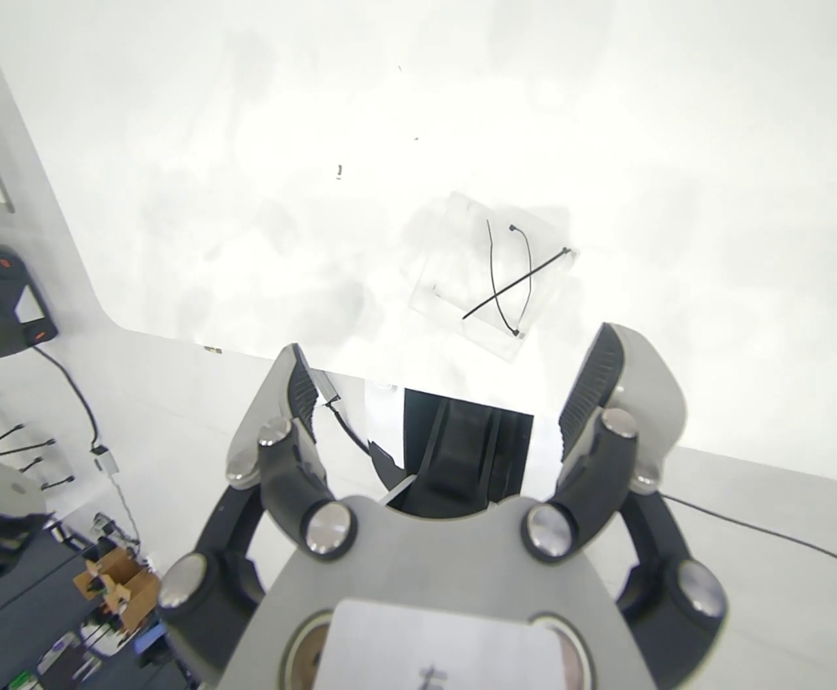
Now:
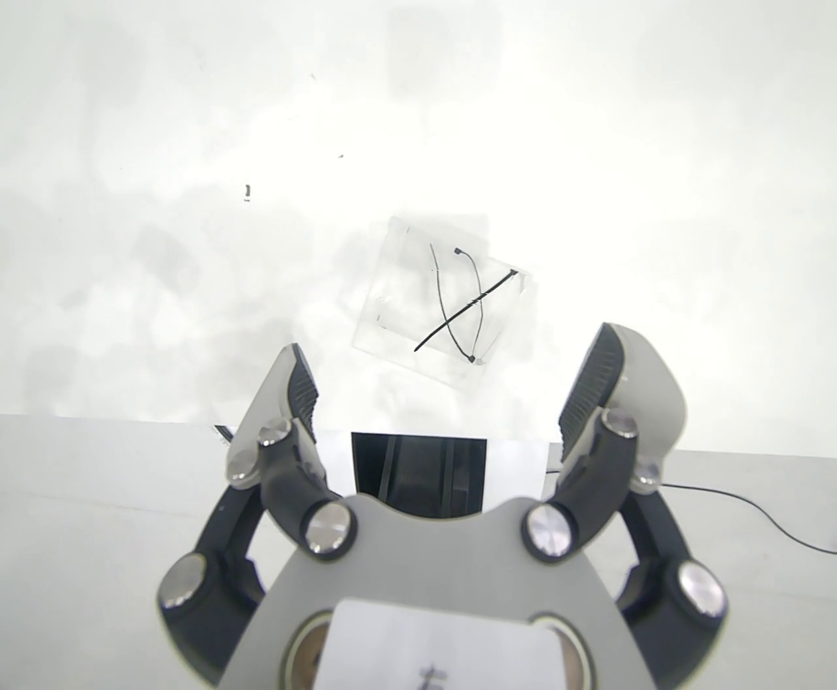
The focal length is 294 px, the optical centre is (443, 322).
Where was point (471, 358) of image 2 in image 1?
[515, 332]
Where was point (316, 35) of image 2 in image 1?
[404, 30]
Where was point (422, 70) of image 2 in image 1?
[494, 54]
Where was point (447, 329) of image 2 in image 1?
[495, 302]
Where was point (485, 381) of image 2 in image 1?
[527, 354]
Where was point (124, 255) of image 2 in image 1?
[247, 222]
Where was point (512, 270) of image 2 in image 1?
[565, 249]
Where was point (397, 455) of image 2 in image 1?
[445, 422]
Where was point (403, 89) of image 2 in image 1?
[475, 73]
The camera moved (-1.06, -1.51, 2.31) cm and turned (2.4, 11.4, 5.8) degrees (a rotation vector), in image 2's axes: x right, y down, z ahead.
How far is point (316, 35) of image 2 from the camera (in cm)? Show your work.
Same point in image 1: (404, 30)
Lens distortion: small
Corrected for the turn = (404, 30) rotated by (-2.4, -11.4, -5.8) degrees = (315, 46)
Parallax in y = 46 - 35 = 11 px
Pixels from centre = 46 - 322 = -276 px
Depth = (focal length · move down - pixels from centre · move ahead) / parallax = (294 · (-1.51) - (-276) · 2.31) / 11 = (-443.94 - (-637.56)) / 11 = 193.62 / 11 = 17.6 cm
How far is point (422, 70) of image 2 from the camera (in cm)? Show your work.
Same point in image 1: (494, 54)
Lens distortion: small
Corrected for the turn = (494, 54) rotated by (-2.4, -11.4, -5.8) degrees = (409, 76)
Parallax in x = 409 - 422 = -13 px
Pixels from centre = 409 - 443 = -34 px
Depth = (focal length · move right - pixels from centre · move ahead) / parallax = (294 · (-1.06) - (-34) · 2.31) / (-13) = (-311.64 - (-78.54)) / (-13) = -233.1 / (-13) = 17.9 cm
